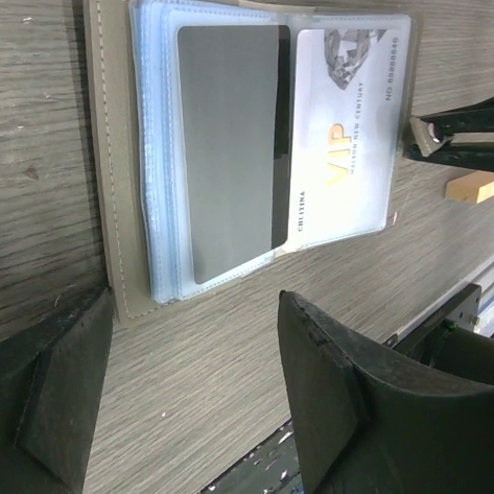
**Question:** How far left or right of the fingertips is the white card at 352,55, in cm?
**Answer:** 6.5cm right

**Question:** Distance from the end of the fingers to the grey card at 227,52, please. In cm, please.
**Answer:** Approximately 8.1cm

**Question:** Advance the TCP 20cm along its approach direction: would it remain short of the white card at 352,55?
**Answer:** No

